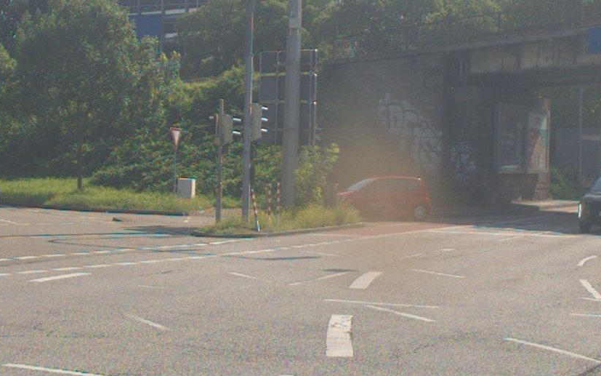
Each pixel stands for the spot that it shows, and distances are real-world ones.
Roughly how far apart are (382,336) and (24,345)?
357cm

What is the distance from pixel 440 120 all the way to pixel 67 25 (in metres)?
16.2

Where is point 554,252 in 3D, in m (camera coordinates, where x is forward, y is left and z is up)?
(25.21, -5.36, -1.29)

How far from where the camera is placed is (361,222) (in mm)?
34062

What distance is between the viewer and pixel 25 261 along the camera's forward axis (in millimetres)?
20473

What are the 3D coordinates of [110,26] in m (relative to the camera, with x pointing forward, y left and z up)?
(48.67, 7.97, 6.42)

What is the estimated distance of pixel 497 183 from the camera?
50.4 metres

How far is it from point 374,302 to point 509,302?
1.88 meters

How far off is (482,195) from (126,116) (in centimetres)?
1595

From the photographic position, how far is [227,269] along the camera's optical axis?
64.1 ft

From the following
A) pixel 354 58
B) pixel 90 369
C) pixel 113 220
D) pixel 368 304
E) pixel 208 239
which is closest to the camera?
pixel 90 369

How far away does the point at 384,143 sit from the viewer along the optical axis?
52506 millimetres

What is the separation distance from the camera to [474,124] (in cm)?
4823

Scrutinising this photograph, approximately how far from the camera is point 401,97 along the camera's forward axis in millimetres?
52257

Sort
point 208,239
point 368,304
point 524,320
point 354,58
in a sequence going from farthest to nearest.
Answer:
point 354,58, point 208,239, point 368,304, point 524,320

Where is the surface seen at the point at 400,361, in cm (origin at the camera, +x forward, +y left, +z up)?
(1040, -87, -146)

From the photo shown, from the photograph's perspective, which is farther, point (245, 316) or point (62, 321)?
point (245, 316)

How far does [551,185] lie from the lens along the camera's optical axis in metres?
60.7

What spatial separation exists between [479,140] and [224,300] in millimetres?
34461

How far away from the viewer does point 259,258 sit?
2221cm

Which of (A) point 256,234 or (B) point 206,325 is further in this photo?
(A) point 256,234

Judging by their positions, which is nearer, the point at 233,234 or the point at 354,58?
the point at 233,234

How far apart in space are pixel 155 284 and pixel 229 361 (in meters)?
6.64
